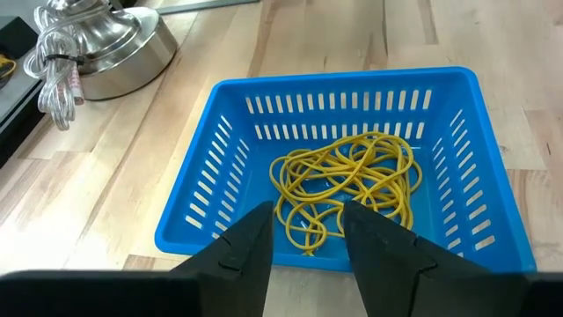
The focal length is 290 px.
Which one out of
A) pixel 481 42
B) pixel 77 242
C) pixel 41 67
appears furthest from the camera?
pixel 41 67

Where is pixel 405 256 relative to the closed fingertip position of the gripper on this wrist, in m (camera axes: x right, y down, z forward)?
(0.018, 0.003, -0.045)

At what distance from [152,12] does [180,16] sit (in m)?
0.062

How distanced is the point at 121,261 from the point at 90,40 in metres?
0.220

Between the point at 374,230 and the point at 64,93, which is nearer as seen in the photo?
the point at 374,230

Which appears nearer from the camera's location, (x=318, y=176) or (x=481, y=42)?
(x=318, y=176)

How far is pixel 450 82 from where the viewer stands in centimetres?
15.6

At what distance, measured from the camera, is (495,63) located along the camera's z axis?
22.5cm

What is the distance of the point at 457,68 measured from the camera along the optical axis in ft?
0.501

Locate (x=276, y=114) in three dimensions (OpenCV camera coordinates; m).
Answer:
(-0.005, -0.032, 0.196)

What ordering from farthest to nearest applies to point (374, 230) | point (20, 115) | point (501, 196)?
point (20, 115)
point (501, 196)
point (374, 230)

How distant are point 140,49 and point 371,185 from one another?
26.0cm

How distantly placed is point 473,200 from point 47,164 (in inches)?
13.34

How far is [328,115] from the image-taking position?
189 millimetres

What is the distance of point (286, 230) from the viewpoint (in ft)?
0.565

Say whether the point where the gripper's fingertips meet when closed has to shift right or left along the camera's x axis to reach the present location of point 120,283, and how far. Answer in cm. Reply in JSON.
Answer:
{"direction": "left", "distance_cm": 3.0}

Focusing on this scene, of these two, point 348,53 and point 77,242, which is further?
point 348,53

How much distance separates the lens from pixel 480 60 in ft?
0.753

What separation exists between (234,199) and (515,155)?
18.4cm

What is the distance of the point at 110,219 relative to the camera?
216mm

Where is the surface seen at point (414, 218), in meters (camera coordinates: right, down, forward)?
(0.078, 0.034, 0.169)

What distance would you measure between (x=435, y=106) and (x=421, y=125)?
1.7cm

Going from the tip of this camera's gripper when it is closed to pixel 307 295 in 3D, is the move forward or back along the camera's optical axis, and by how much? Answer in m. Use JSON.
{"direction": "forward", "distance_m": 0.050}

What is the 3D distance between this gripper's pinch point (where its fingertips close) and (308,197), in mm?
74

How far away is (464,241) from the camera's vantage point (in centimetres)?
13.5

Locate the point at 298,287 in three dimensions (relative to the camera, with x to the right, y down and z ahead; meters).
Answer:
(0.008, 0.072, 0.163)

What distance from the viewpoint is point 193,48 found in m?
0.326
